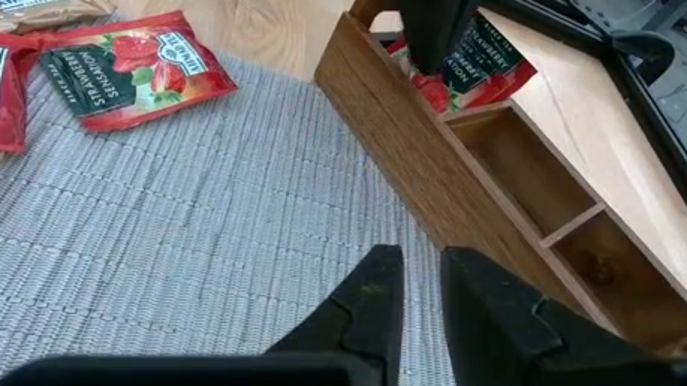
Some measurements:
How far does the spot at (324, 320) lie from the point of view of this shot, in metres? 0.068 metres.
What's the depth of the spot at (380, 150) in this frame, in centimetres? 25.8 centimetres.
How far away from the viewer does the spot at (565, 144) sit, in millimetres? 372 millimetres.
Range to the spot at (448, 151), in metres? 0.226 metres.
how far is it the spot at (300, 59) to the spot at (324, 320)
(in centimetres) 25.4 centimetres.
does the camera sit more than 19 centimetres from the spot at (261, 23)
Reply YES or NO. YES.
